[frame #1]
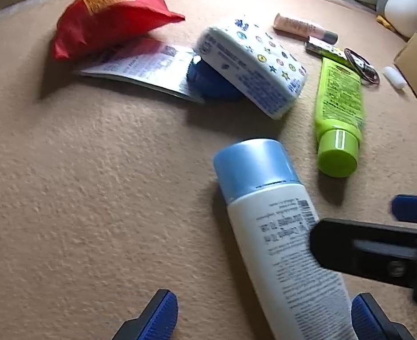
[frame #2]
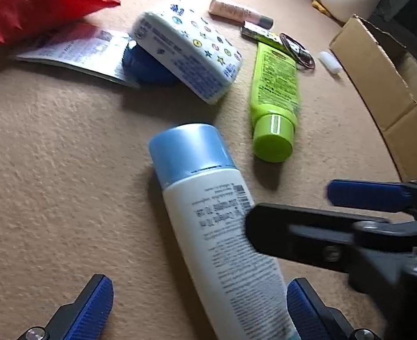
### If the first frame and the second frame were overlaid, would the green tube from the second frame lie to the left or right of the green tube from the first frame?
left

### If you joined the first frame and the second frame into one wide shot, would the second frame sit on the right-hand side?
yes

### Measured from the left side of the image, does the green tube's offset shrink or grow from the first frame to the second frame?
shrink

